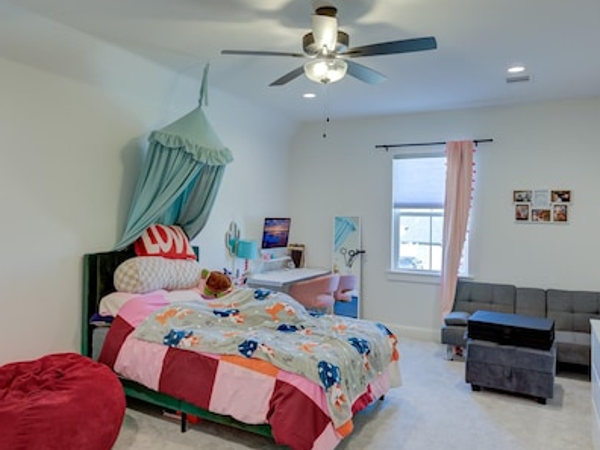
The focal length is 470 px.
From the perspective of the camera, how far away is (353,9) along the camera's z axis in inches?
114

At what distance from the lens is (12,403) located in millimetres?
2602

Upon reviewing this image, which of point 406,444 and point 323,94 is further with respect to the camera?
point 323,94

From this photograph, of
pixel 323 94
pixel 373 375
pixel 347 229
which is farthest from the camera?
pixel 347 229

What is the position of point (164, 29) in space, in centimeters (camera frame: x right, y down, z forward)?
(-95, -138, 327)

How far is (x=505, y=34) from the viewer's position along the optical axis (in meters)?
3.26

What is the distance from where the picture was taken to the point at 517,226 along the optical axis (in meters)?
5.31

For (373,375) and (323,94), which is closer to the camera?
(373,375)

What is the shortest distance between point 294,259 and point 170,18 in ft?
12.9

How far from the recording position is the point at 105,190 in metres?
4.00

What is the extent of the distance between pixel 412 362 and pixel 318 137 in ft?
10.3

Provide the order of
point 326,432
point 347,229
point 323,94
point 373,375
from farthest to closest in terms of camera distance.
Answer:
1. point 347,229
2. point 323,94
3. point 373,375
4. point 326,432

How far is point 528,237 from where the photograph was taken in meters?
5.26

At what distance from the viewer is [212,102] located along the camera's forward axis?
4.87 metres

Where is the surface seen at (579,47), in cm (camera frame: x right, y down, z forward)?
(207, -132, 349)

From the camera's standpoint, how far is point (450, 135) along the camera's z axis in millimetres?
5577

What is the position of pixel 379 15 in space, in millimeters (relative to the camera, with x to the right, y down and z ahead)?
(506, -1333, 2974)

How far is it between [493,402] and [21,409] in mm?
3342

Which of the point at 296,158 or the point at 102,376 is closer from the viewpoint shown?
the point at 102,376

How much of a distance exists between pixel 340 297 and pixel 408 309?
876 mm

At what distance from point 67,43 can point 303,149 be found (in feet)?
11.9

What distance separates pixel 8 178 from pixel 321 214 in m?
3.94

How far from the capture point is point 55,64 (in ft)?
11.4
